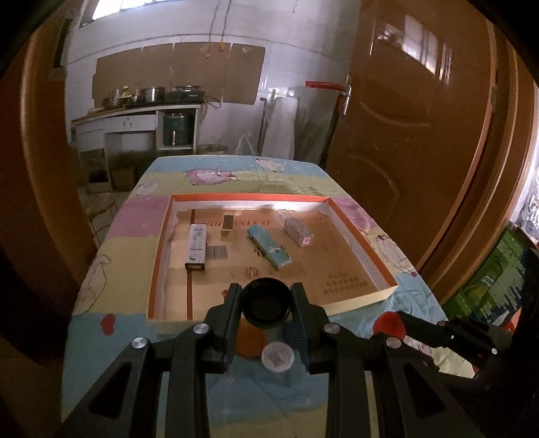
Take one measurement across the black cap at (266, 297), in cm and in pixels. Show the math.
Physical size ~ 3.1 cm
Edge pixels: (266, 277), (266, 329)
Size in pixels = 329 - 277 = 52 px
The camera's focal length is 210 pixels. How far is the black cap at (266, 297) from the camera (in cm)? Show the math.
Depth = focal length * physical size / size in pixels = 210 * 3.1 / 52 = 12.5 cm
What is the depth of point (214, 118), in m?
1.740
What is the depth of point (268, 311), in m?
0.116
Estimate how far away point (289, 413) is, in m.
0.134
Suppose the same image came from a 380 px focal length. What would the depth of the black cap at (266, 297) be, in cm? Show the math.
Depth = focal length * physical size / size in pixels = 380 * 3.1 / 52 = 22.7 cm
